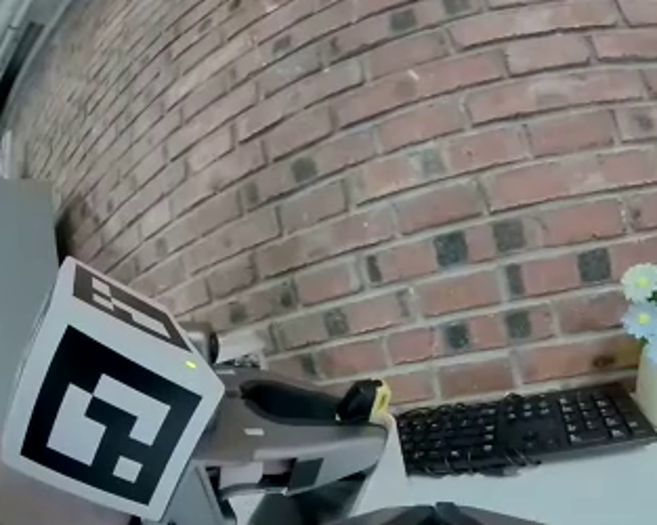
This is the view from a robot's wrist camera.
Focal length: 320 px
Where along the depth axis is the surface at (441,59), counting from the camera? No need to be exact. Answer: 40 centimetres or so.
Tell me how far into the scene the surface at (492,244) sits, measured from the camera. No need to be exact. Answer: Maybe 36 centimetres.
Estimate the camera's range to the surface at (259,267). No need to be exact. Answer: Its depth is about 54 centimetres.
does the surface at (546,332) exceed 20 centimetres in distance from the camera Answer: yes
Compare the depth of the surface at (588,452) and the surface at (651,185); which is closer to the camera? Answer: Should be the surface at (588,452).
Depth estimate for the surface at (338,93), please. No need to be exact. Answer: 47 centimetres.
